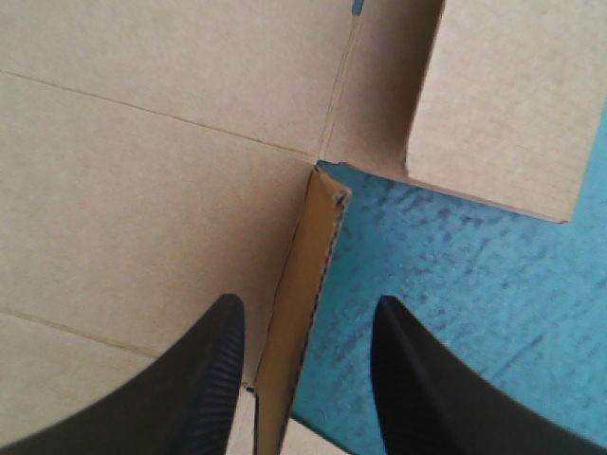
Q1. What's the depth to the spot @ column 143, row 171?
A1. approx. 19.2 centimeters

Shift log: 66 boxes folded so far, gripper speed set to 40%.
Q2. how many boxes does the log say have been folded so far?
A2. The log says 66 boxes have been folded so far.

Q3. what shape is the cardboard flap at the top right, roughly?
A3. roughly rectangular

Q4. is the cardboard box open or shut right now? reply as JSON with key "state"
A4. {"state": "open"}

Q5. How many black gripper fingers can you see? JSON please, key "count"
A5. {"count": 2}

